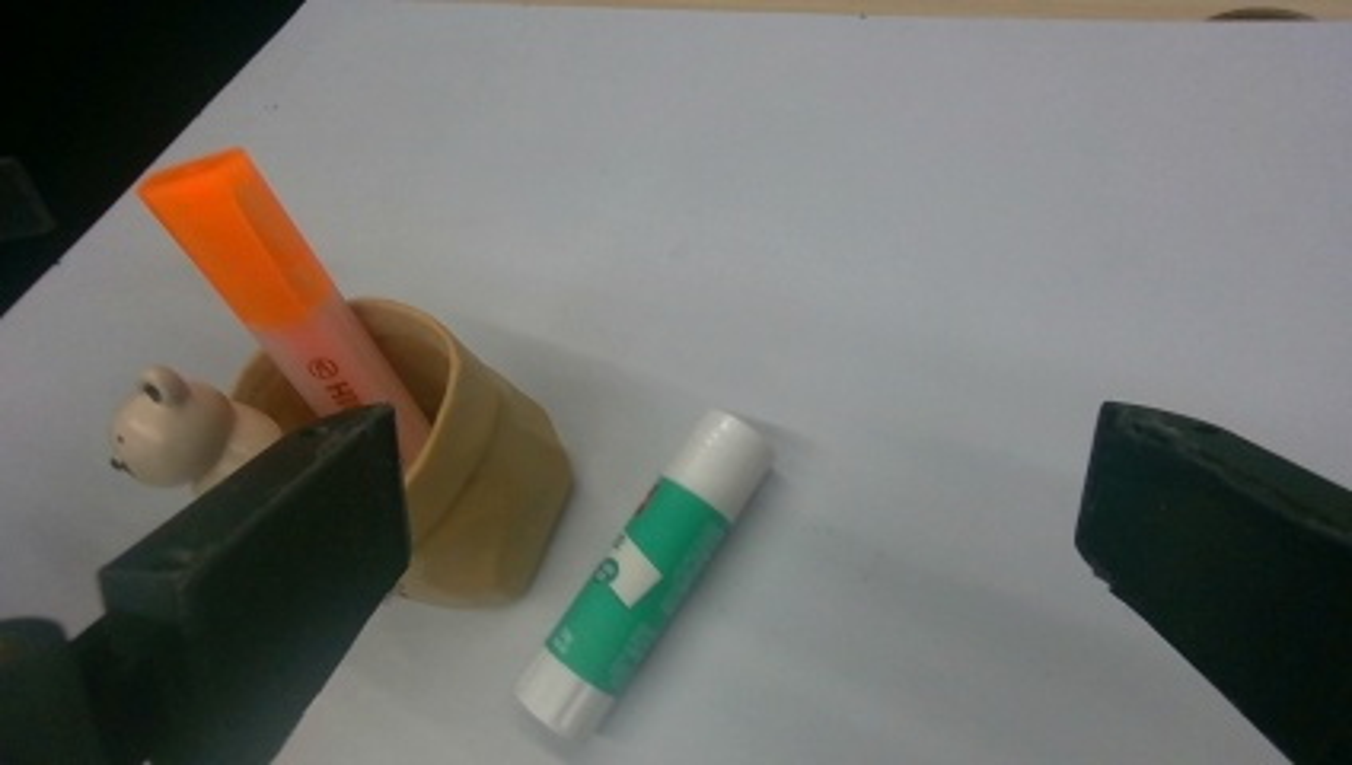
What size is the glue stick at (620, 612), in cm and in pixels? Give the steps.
Real span ≈ 9.4 cm
Edge pixels: (546, 721), (748, 427)
Apparent span = √((748 - 546)² + (721 - 427)²) = 357 px
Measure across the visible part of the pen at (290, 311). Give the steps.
Real span ≈ 2.2 cm
Edge pixels: (260, 336), (330, 280)
Apparent span = √((330 - 260)² + (336 - 280)²) = 90 px
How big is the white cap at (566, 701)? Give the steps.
Real span ≈ 2.2 cm
Edge pixels: (527, 674), (597, 724)
Apparent span = √((597 - 527)² + (724 - 674)²) = 86 px
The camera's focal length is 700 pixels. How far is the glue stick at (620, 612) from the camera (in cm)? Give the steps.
Distance from the camera = focal length × real span / apparent span = 700 × 9.4 / 357 = 18.4 cm
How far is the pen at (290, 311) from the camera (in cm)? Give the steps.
Distance from the camera = focal length × real span / apparent span = 700 × 2.2 / 90 = 17.1 cm
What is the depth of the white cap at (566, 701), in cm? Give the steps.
Distance from the camera = focal length × real span / apparent span = 700 × 2.2 / 86 = 17.9 cm
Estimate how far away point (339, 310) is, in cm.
18.6
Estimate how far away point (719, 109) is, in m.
0.306
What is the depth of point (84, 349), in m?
0.359
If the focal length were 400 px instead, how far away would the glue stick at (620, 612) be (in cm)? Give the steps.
Distance from the camera = focal length × real span / apparent span = 400 × 9.4 / 357 = 10.5 cm
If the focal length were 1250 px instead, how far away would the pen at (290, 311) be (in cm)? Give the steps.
Distance from the camera = focal length × real span / apparent span = 1250 × 2.2 / 90 = 30.6 cm
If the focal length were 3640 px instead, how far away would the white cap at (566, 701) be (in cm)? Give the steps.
Distance from the camera = focal length × real span / apparent span = 3640 × 2.2 / 86 = 93.1 cm
